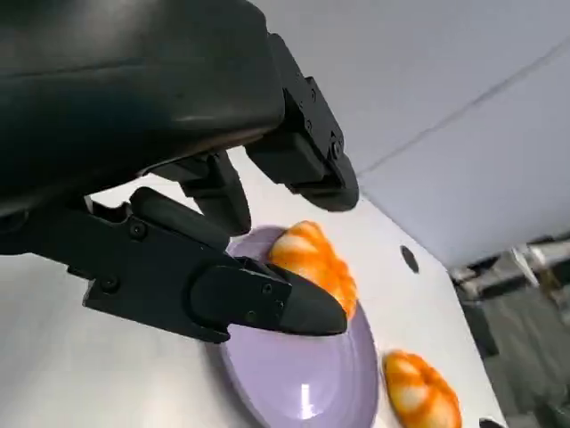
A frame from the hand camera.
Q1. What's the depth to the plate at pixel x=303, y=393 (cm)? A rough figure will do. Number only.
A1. 29

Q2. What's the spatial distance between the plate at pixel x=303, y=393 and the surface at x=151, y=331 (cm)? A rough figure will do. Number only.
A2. 14

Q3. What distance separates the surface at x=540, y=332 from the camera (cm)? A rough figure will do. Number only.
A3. 227

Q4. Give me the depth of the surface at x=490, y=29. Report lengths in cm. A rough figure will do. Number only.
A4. 45

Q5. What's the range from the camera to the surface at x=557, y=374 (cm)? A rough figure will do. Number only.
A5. 212

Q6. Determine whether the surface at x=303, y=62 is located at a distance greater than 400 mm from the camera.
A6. Yes

